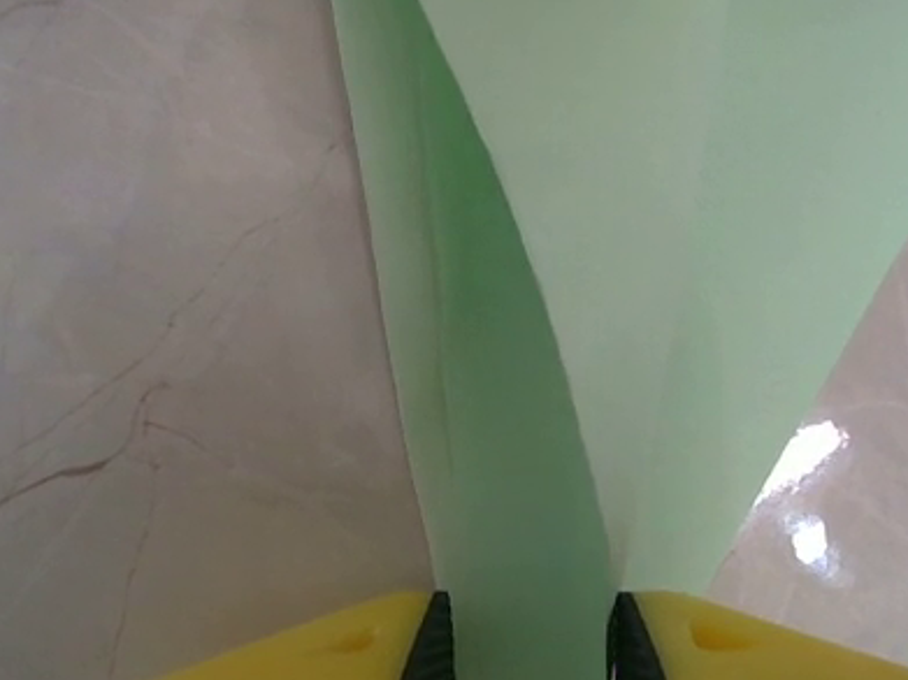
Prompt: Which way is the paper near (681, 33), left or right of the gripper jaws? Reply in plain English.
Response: Relative to my fingers, the paper near (681, 33) is on my right.

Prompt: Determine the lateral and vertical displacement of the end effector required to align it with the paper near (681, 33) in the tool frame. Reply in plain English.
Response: In the tool frame, pointing the fingers straight at the paper near (681, 33) calls for a shift of 1.7 centimeters right and 5.3 centimeters up.

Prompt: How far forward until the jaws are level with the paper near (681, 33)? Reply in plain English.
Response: Moving straight along its axis, the tool tip reaches the level of the paper near (681, 33) after 3.8 centimeters.

